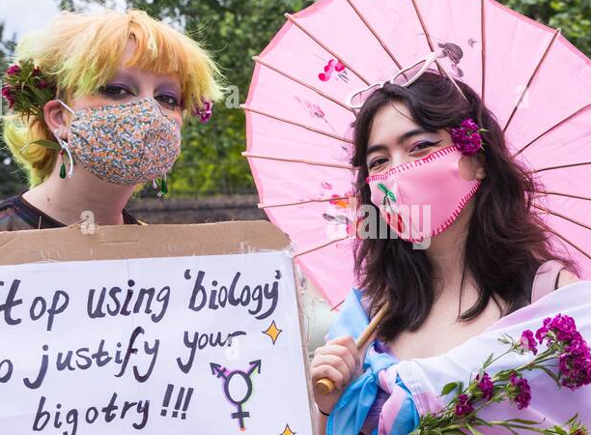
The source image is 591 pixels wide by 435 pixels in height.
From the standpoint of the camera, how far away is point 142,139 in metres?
1.81

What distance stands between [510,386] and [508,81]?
37.7 inches

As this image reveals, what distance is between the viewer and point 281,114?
289 cm

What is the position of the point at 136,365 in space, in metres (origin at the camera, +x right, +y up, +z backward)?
(-0.27, -0.26, -1.69)

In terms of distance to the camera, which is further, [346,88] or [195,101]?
[346,88]

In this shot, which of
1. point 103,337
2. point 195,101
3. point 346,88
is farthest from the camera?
point 346,88

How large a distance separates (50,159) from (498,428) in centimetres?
106

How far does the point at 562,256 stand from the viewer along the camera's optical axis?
2306 millimetres

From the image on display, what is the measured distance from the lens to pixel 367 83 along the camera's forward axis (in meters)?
2.68

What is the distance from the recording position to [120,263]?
1.71 metres

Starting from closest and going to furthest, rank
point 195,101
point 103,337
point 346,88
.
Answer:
point 103,337 < point 195,101 < point 346,88

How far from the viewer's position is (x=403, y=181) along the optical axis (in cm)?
219

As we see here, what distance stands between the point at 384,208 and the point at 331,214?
2.05ft

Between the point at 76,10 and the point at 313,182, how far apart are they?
3.44 feet

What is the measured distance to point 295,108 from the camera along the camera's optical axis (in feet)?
9.43

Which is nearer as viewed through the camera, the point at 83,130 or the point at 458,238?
the point at 83,130

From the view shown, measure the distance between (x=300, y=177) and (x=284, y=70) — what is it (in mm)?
316

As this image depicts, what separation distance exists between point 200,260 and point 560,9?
10761mm

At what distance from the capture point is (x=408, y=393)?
1.97m

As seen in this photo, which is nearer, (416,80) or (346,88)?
(416,80)

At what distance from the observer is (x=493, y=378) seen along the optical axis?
1922 millimetres

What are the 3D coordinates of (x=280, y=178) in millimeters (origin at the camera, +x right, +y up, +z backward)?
(-42, 116, -2917)

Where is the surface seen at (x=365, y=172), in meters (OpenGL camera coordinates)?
(0.17, 0.11, -2.38)
